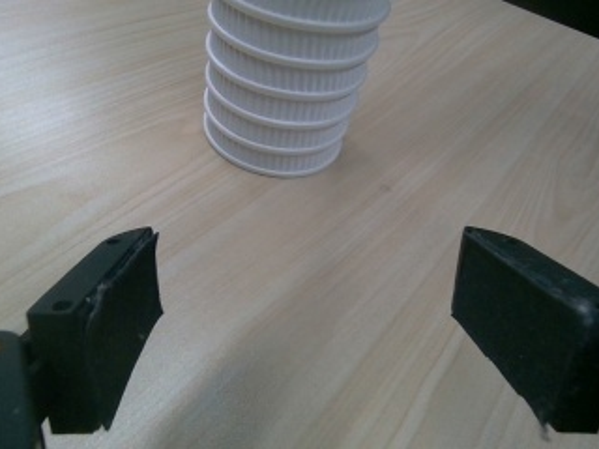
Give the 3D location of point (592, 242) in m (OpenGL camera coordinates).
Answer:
(0.155, -0.009, -0.227)

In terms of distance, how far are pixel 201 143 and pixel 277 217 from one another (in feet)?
0.21

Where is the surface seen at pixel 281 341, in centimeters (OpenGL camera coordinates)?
(-0.7, -4.4, -15.1)

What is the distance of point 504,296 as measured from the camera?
3.24 inches

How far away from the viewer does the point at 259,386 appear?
13.9cm

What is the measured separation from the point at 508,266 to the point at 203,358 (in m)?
0.10

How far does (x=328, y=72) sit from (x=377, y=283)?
9.2 cm

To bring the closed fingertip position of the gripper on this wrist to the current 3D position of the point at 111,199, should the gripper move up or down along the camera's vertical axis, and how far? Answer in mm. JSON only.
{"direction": "up", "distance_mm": 19}

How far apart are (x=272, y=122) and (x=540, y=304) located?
13.6cm

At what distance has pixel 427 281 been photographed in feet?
0.61

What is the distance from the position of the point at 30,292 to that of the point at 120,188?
6.1cm

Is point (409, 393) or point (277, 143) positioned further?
point (277, 143)

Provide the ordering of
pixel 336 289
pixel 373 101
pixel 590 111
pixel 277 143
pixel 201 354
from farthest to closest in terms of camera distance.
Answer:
1. pixel 590 111
2. pixel 373 101
3. pixel 277 143
4. pixel 336 289
5. pixel 201 354

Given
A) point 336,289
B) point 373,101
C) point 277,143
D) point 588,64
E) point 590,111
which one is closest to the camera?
point 336,289

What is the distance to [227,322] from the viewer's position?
0.496ft

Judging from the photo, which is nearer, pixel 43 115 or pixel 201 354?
pixel 201 354

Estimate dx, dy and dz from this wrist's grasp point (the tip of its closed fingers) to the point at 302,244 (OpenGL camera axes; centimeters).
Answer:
(0.0, -0.1, -7.0)

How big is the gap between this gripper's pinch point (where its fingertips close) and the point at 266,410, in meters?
0.06

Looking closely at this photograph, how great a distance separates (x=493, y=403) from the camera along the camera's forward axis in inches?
6.05

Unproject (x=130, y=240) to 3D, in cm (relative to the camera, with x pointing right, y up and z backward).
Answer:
(-3.7, -0.3, -8.6)

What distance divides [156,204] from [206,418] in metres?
0.10

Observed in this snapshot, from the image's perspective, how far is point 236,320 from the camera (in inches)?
6.00

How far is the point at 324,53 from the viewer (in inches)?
6.41

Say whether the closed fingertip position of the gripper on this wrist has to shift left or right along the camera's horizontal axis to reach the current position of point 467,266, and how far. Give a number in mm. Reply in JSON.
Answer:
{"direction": "right", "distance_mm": 36}

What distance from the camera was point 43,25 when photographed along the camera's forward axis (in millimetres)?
260

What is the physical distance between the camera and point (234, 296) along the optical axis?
159mm

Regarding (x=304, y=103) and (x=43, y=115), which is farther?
(x=43, y=115)
